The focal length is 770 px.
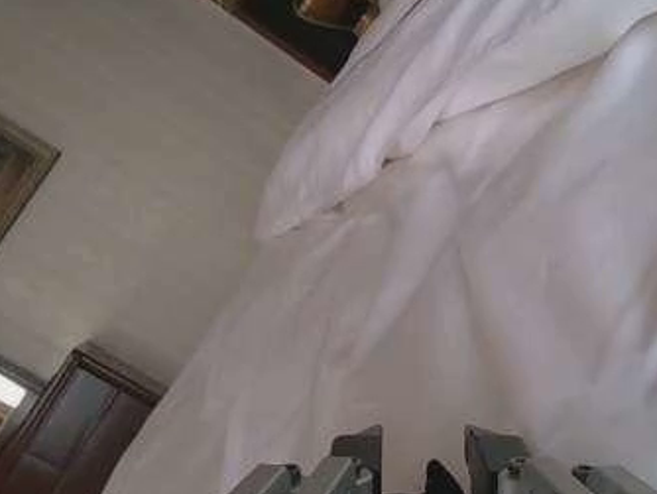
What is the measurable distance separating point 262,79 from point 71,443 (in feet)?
5.630

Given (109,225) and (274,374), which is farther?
(109,225)

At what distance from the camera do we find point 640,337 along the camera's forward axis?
20.9cm

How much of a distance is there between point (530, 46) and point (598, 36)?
0.043 meters

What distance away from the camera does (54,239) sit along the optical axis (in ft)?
10.725

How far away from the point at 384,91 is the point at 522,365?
481 mm

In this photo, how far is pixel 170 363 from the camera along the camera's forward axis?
3327mm

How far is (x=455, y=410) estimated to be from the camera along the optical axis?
256mm

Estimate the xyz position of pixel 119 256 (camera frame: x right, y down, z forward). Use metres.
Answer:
(-0.872, 0.044, 3.315)

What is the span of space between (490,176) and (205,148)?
10.113 feet

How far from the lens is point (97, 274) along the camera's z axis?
129.71 inches

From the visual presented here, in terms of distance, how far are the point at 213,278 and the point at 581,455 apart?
3.239 metres

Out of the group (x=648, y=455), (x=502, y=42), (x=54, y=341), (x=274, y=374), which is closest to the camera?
(x=648, y=455)

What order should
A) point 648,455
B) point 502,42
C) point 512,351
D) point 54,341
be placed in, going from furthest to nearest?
point 54,341 > point 502,42 > point 512,351 > point 648,455

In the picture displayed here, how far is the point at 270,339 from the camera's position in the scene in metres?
0.659

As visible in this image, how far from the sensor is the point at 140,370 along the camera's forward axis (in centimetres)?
330.4

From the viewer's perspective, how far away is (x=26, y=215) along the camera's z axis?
325.3cm

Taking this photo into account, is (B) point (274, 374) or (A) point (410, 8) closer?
(B) point (274, 374)

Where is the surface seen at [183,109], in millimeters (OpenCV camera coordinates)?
(-616, -592, 3408)

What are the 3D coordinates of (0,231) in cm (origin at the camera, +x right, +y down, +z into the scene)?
(-131.6, -6.1, 322.2)

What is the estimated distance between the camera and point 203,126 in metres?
3.418

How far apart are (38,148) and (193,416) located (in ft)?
8.816

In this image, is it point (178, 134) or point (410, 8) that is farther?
point (178, 134)
